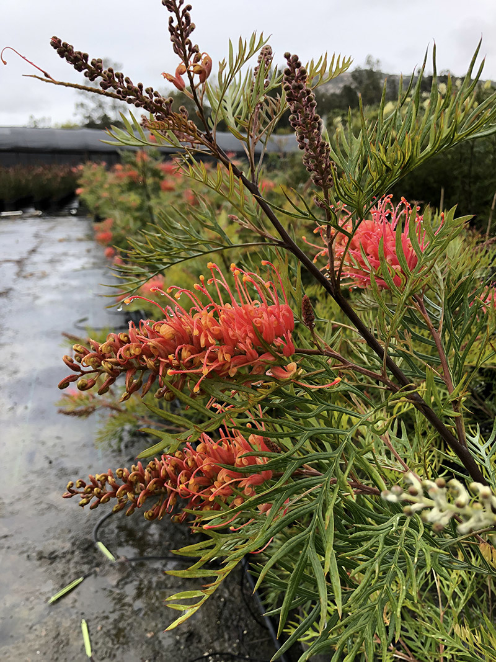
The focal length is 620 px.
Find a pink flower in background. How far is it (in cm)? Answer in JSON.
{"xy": [371, 240], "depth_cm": 43.6}
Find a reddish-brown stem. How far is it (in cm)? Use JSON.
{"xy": [359, 324], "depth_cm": 39.5}
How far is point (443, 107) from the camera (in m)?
0.341
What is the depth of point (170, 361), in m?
0.345
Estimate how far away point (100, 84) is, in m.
0.396
